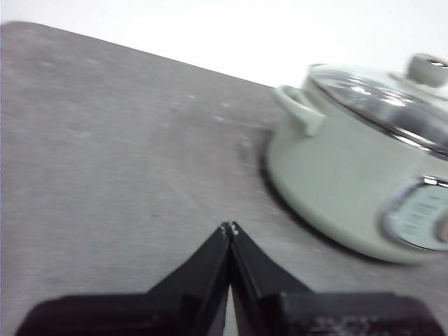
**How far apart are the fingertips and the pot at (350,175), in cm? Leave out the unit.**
20

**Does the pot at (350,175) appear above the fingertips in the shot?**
yes

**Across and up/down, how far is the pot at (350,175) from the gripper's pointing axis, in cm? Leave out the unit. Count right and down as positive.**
11, 4

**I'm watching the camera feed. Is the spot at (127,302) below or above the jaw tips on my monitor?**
below

